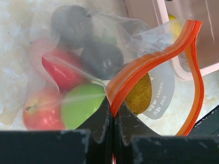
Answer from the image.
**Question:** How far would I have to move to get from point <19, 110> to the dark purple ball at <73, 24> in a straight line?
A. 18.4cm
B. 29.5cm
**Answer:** A. 18.4cm

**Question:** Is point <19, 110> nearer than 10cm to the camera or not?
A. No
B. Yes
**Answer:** A. No

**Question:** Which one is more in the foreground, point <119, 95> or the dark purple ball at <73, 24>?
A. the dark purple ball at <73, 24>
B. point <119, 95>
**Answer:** B. point <119, 95>

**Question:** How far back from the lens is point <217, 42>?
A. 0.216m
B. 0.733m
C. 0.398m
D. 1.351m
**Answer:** C. 0.398m

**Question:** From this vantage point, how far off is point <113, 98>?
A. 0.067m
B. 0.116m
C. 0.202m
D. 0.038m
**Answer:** B. 0.116m

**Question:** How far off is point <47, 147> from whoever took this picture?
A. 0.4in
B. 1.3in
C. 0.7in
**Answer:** B. 1.3in

